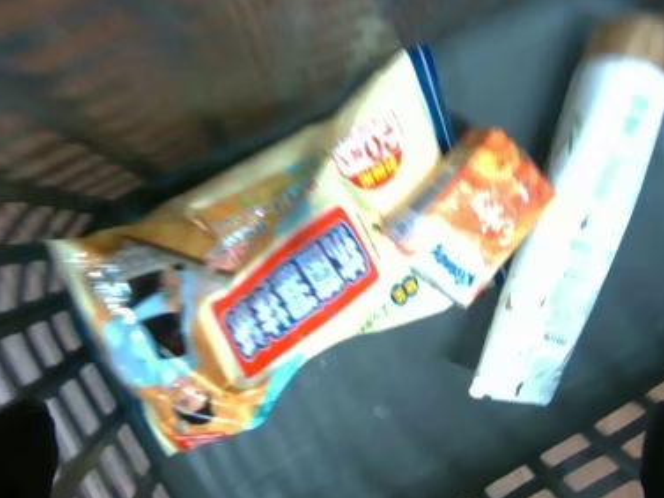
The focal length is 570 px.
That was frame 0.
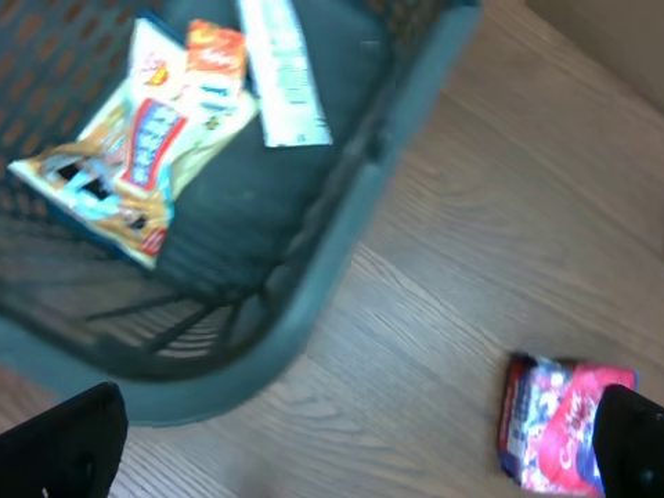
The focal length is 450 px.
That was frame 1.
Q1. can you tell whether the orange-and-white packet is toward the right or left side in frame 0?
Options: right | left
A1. right

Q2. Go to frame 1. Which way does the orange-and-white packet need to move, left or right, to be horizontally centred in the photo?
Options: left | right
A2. right

